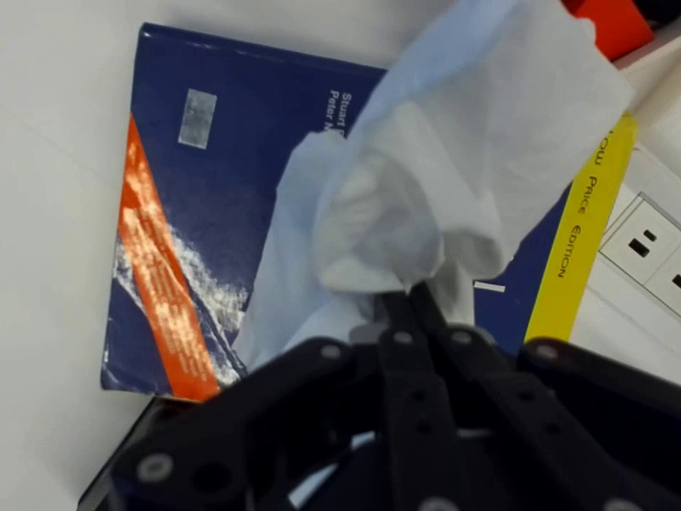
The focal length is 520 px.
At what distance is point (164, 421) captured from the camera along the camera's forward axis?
0.279m

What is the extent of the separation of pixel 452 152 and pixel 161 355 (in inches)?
7.48

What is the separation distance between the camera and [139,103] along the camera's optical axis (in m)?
0.236

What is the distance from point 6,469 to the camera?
12.67 inches

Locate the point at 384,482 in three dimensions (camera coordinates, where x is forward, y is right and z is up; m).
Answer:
(0.084, 0.007, -0.036)

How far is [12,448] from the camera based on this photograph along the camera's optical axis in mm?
319

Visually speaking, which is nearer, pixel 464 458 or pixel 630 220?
pixel 464 458

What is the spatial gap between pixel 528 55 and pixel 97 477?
0.337 m

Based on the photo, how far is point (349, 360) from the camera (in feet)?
0.394

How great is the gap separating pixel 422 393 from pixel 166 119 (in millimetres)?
192

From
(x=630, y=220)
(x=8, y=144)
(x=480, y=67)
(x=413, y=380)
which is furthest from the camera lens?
(x=630, y=220)

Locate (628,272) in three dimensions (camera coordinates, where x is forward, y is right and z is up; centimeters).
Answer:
(33.1, 17.5, -1.1)

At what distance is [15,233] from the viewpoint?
285 millimetres

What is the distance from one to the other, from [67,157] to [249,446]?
0.244 m

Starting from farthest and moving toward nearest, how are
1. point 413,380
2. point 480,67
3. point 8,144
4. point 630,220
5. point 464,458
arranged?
1. point 630,220
2. point 8,144
3. point 480,67
4. point 413,380
5. point 464,458

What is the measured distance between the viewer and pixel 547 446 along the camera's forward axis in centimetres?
8.6

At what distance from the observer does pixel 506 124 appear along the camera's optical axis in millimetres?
136

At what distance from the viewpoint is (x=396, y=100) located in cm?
13.8

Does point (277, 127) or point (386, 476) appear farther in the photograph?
point (277, 127)

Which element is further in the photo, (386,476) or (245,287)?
(245,287)

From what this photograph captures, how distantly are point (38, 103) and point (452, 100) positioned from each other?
0.236 m

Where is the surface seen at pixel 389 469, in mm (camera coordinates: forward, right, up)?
(79, 7, -32)

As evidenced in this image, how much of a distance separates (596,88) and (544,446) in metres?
0.097
